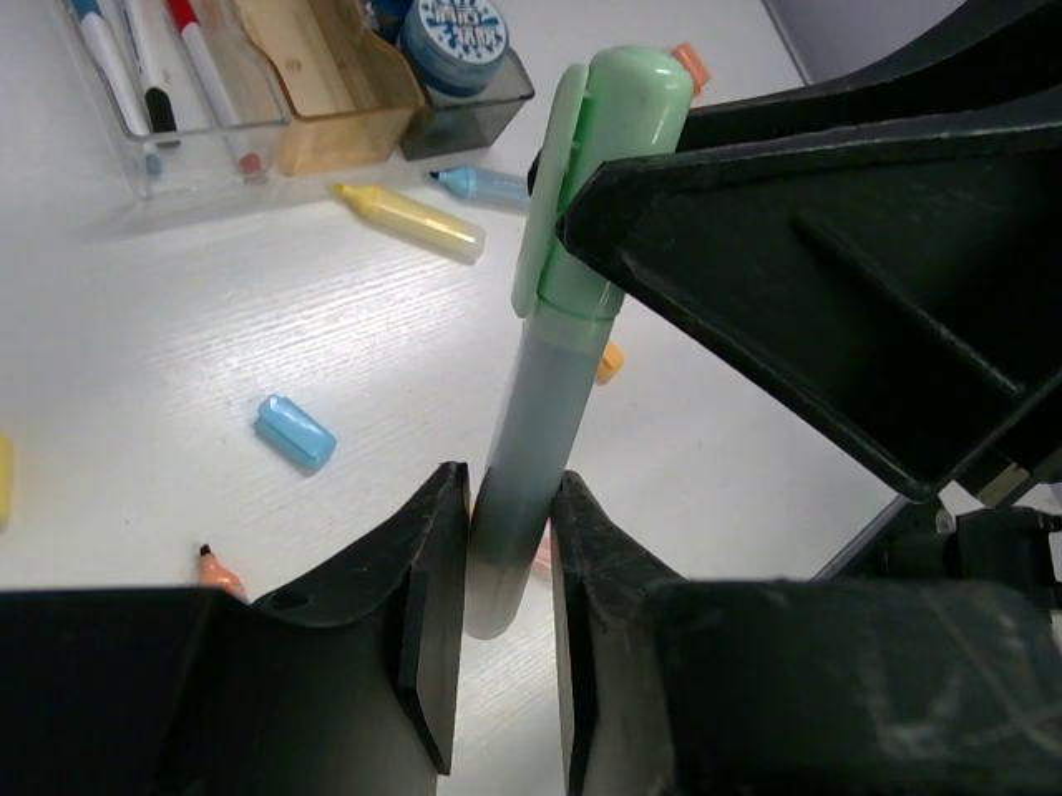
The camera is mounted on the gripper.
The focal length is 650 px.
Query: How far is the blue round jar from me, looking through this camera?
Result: 15.4 inches.
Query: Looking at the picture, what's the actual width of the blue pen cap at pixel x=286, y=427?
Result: 1.0 inches.
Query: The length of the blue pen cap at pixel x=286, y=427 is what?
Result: 1.8 inches.
